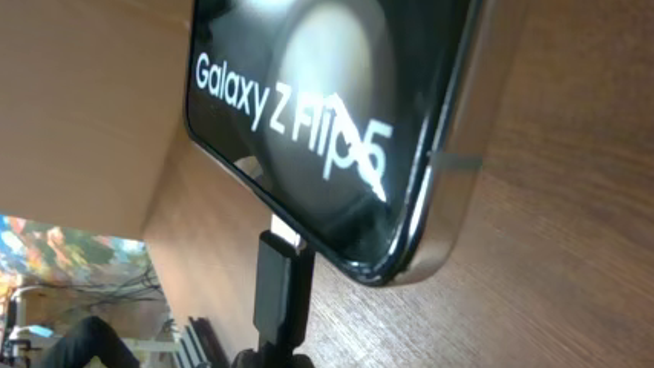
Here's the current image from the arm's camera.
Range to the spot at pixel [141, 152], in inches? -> Estimated at 33.5 in.
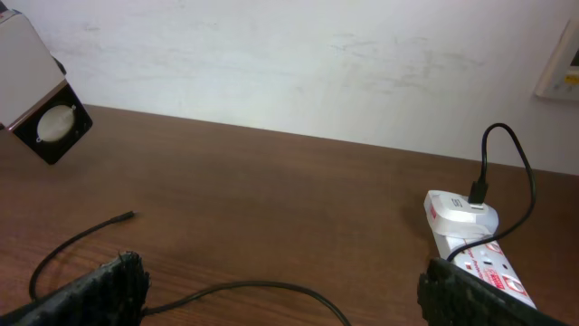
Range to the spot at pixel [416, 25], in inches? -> Estimated at 19.9 in.
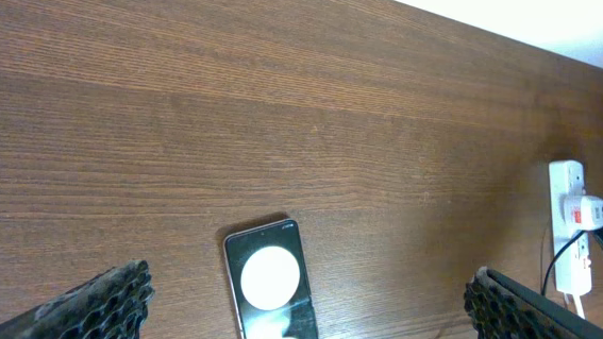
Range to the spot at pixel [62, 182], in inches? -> Estimated at 10.3 in.
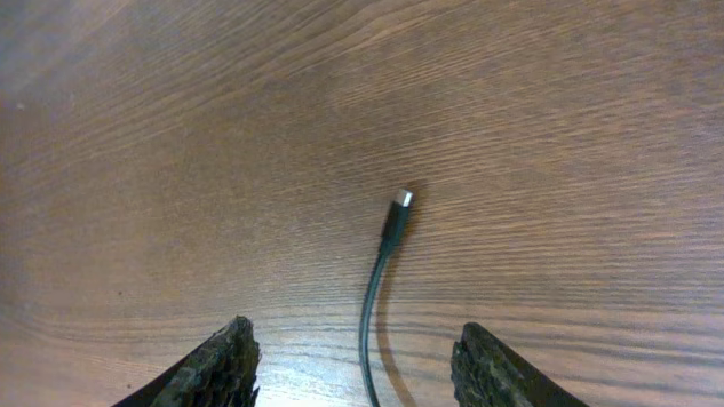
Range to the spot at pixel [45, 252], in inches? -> Estimated at 15.6 in.
